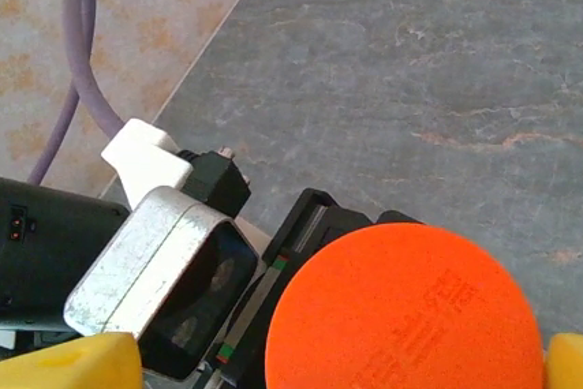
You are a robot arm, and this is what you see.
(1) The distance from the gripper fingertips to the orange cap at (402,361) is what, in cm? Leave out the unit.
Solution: 1.1
